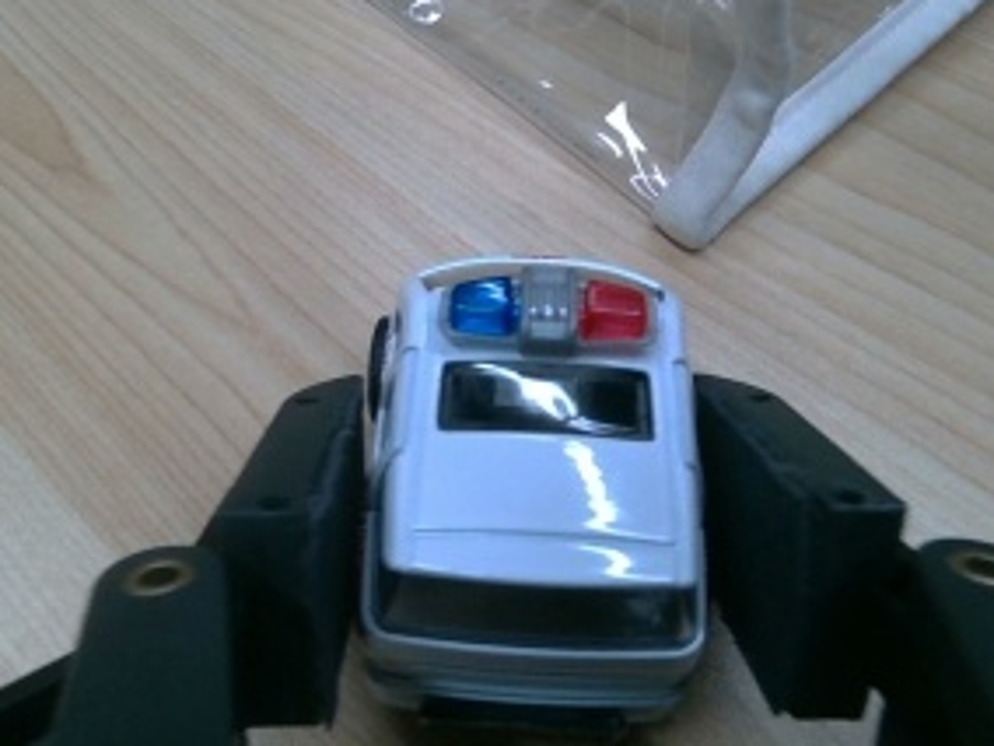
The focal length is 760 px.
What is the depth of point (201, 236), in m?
0.138
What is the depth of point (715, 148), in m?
0.125
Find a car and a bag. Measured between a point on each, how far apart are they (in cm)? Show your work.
Car: pixel (533, 583), depth ≈ 7.0 cm
Bag: pixel (691, 68), depth ≈ 16.0 cm
Gap across the image ≈ 9.4 cm
Depth gap = 16.0 - 7.0 = 9.0 cm
Straight-line distance = √(gap across the image² + depth gap²) = √(9.4² + 9.0²) = 13.0 cm
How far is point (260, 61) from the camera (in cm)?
16.3
